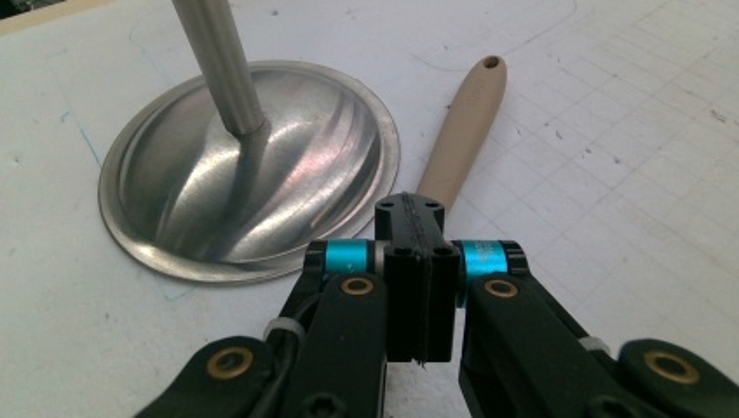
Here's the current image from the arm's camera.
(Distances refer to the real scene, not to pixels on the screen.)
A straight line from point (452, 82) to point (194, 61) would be 0.163 m long.
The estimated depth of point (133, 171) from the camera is 0.181 m.
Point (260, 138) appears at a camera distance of 0.185 m.
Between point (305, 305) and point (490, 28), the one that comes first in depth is point (305, 305).
